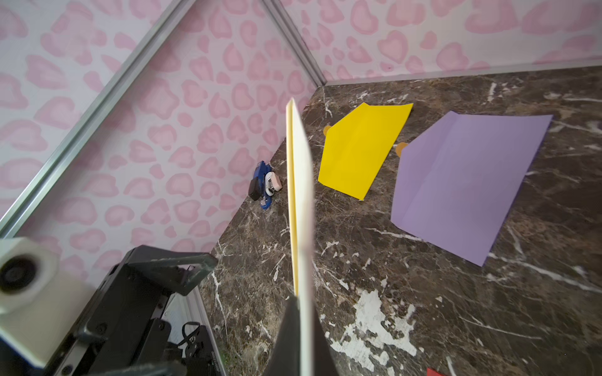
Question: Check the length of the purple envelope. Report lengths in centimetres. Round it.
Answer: 22

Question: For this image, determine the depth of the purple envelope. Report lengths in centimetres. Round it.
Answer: 33

